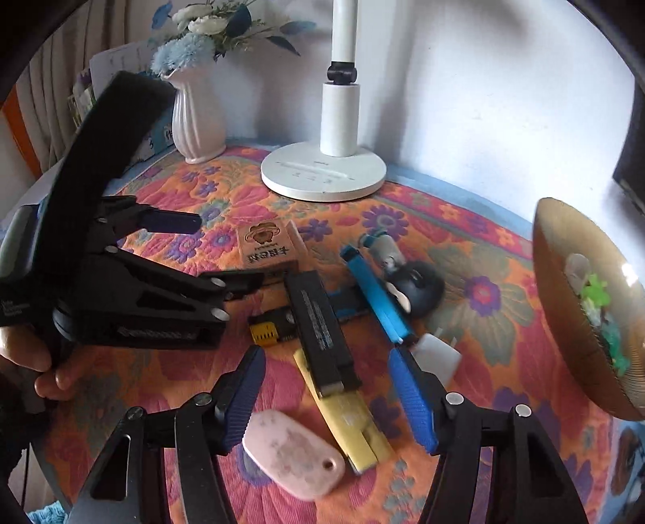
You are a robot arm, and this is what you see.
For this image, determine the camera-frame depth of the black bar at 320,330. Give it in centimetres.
13
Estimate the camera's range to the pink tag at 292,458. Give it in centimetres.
10
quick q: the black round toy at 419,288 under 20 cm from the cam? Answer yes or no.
Yes
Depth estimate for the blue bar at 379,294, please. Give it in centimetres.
15
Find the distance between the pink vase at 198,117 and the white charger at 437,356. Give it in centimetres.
40
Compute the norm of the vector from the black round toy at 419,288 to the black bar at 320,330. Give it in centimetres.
6
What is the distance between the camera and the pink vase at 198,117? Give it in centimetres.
26
